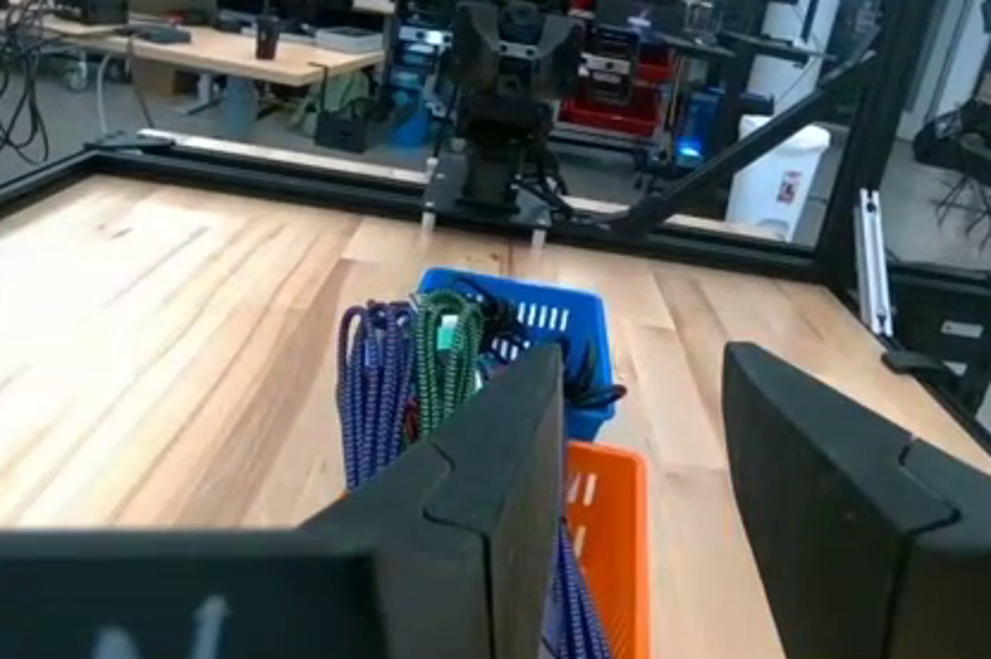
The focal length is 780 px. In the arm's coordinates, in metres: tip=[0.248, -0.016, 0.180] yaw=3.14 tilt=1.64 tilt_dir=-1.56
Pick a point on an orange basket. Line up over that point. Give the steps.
Orange basket: pixel (605, 469)
Going straight down, the gripper lands: below the picture
Gap right in the picture ≈ 0.029 m
Gap up in the picture ≈ 0.202 m
Picture right, in the arm's axes = (cos(yaw), sin(yaw)) = (cos(3.14), sin(3.14)) = (-1.000, 0.002)
Picture up, in the arm's axes = (-sin(yaw), cos(yaw)) = (-0.002, -1.000)
Move = gap right × picture right + gap up × picture up = 0.029 × (-1.000, 0.002) + 0.202 × (-0.002, -1.000) = (-0.029, -0.202) m
New position = tip + move = (0.248, -0.016) + (-0.029, -0.202) = (0.219, -0.218) m
Length of the move = √((-0.029)² + (-0.202)²) = 0.204 m
Already lined up (within 0.02 m)? 0.204 ≥ 0.02, so no
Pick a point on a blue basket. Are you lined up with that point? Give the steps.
Blue basket: pixel (557, 311)
Going straight down, the gripper lands: below the picture
Gap right in the picture ≈ 0.002 m
Gap up in the picture ≈ 0.376 m
Picture right, in the arm's axes = (cos(yaw), sin(yaw)) = (cos(3.14), sin(3.14)) = (-1.000, 0.002)
Picture up, in the arm's axes = (-sin(yaw), cos(yaw)) = (-0.002, -1.000)
Move = gap right × picture right + gap up × picture up = 0.002 × (-1.000, 0.002) + 0.376 × (-0.002, -1.000) = (-0.003, -0.376) m
New position = tip + move = (0.248, -0.016) + (-0.003, -0.376) = (0.245, -0.392) m
Length of the move = √((-0.003)² + (-0.376)²) = 0.376 m
Lined up (within 0.02 m)? 0.376 ≥ 0.02, so no
